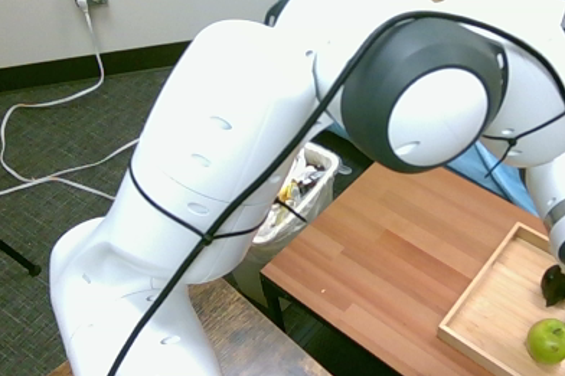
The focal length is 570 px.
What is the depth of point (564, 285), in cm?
88.2
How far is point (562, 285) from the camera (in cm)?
88.5
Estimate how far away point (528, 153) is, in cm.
50.5
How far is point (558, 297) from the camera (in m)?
0.900
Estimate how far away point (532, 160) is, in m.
0.514
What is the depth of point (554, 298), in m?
0.912
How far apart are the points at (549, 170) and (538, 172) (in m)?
0.015
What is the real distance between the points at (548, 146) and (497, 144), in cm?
4.3
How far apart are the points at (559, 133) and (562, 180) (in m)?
0.223
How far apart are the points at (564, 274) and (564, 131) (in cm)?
45.7
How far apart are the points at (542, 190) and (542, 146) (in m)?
0.228
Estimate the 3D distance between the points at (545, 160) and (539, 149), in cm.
2.1
